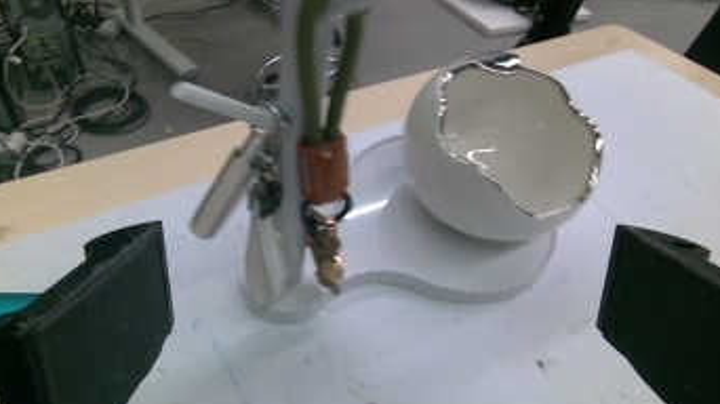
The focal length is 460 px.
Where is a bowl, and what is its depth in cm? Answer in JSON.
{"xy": [502, 146], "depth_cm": 36.1}
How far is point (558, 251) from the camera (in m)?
0.357
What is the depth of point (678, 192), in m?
0.427
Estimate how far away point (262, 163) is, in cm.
20.6
